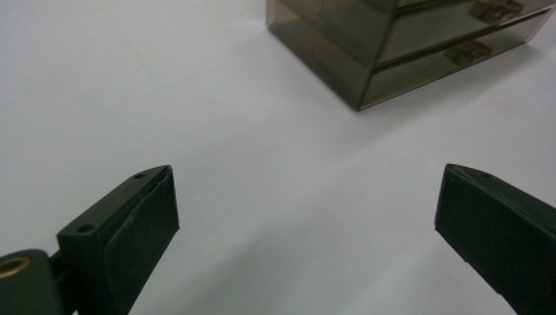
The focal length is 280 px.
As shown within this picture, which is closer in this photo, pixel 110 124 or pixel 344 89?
pixel 110 124

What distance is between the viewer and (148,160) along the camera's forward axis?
0.162 metres

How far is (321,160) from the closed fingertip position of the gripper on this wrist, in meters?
0.063

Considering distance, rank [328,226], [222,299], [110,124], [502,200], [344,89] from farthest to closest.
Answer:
[344,89] → [110,124] → [328,226] → [222,299] → [502,200]

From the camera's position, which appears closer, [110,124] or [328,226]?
[328,226]

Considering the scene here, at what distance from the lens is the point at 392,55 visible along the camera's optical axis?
17.6cm

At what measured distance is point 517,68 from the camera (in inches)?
10.15

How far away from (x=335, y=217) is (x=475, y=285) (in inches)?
2.84

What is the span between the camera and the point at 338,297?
0.126m

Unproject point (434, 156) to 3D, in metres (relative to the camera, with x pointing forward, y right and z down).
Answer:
(0.183, 0.102, 0.000)

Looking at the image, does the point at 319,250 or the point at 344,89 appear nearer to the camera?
the point at 319,250

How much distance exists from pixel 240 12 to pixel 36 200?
23.1cm

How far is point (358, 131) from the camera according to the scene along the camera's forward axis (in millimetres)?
191

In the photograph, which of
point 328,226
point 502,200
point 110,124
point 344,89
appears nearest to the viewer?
point 502,200

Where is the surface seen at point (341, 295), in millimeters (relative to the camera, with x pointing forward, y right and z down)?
(126, 29, 62)

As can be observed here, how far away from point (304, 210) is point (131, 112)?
128 mm

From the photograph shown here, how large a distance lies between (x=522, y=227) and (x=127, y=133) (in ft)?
0.609

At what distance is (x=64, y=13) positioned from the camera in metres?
0.252

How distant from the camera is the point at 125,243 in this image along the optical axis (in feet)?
0.213

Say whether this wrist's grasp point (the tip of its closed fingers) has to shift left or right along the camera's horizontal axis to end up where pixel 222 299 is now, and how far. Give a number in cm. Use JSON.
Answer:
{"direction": "left", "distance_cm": 3.4}

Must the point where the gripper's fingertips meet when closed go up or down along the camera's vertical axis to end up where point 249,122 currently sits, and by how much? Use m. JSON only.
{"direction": "up", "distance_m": 0.029}

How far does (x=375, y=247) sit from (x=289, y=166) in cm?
6.4

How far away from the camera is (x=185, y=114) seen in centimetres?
18.8

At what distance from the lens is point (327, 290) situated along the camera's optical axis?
0.127 m

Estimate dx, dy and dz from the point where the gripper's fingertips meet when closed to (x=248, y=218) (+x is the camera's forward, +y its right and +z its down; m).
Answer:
(0.033, -0.025, 0.025)

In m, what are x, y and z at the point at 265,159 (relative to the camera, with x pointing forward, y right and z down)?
(0.170, -0.007, 0.002)

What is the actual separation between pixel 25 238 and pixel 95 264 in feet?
0.354
